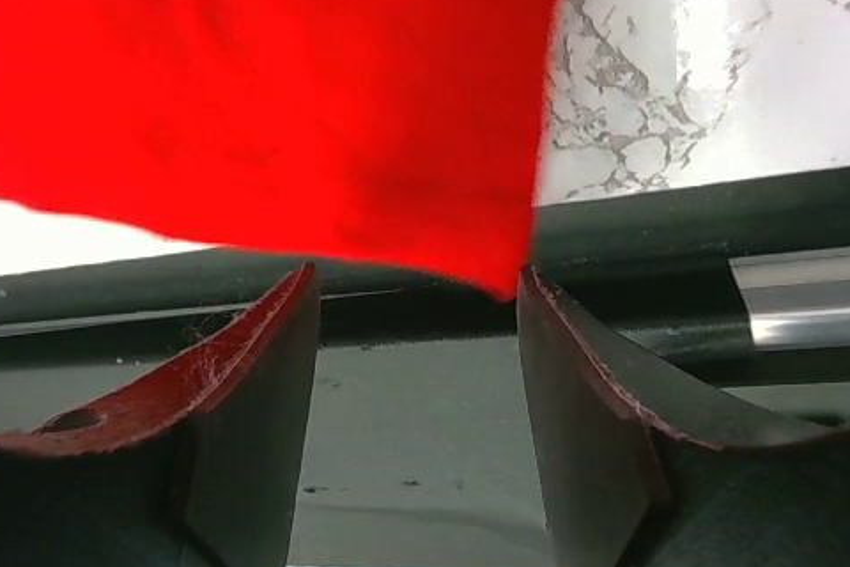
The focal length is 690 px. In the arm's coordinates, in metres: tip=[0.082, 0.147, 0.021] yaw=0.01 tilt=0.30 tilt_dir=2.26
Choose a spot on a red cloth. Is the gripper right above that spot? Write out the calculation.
Red cloth: at (209, 0)
Going straight down, the gripper lands at: (428, 243)
Offset right in the picture ≈ -0.042 m
Offset up in the picture ≈ 0.055 m
Picture right, in the arm's axes = (cos(yaw), sin(yaw)) = (cos(0.01), sin(0.01)) = (1.000, 0.010)
Picture up, in the arm's axes = (-sin(yaw), cos(yaw)) = (-0.010, 1.000)
Move = offset right · picture right + offset up · picture up = -0.042 · (1.000, 0.010) + 0.055 · (-0.010, 1.000) = (-0.043, 0.055) m
Goal = tip + move = (0.082, 0.147) + (-0.043, 0.055) = (0.039, 0.202) m
Length of the move = √((-0.043)² + 0.055²) = 0.070 m
Lined up (within 0.02 m)? 0.070 ≥ 0.02, so no
